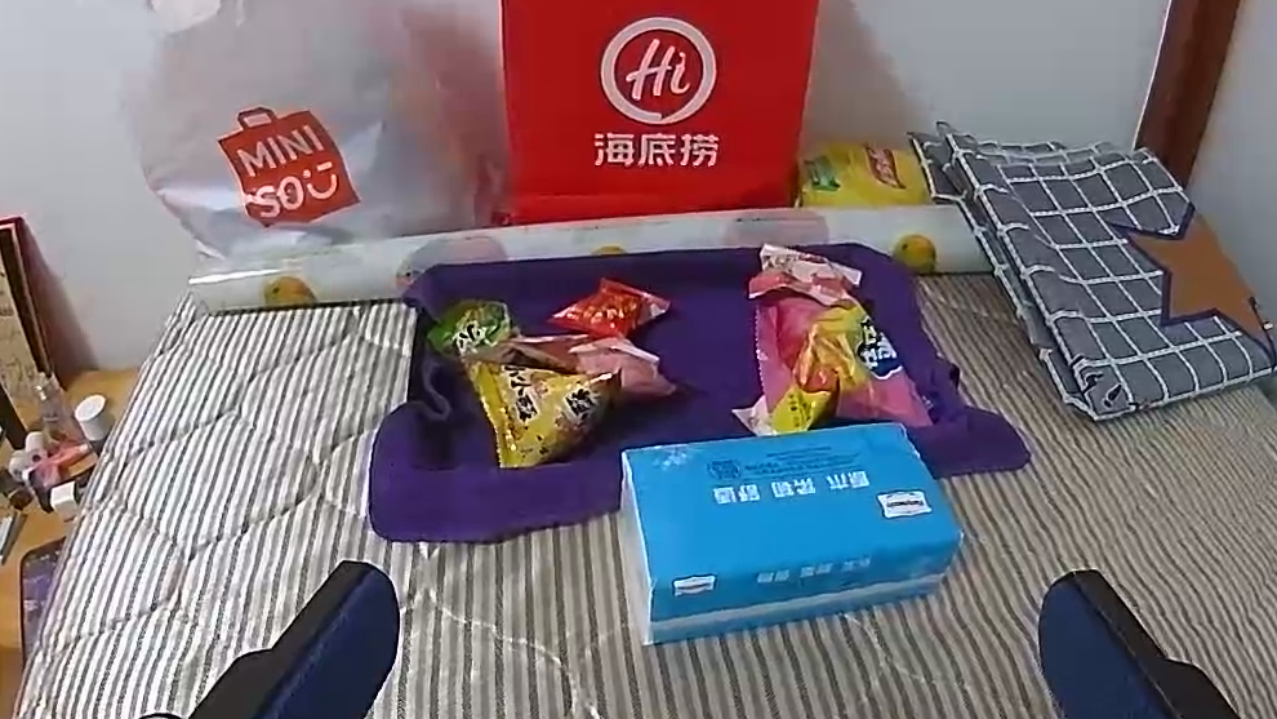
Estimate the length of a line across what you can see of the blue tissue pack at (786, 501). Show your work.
True size ≈ 9.6 cm
Endpoints: (779, 433), (800, 619)
Size in the image = √((800 − 779)² + (619 − 433)²) = 187 px
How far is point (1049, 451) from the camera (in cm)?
50.2
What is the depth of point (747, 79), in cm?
57.3
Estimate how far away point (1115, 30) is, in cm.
73.1
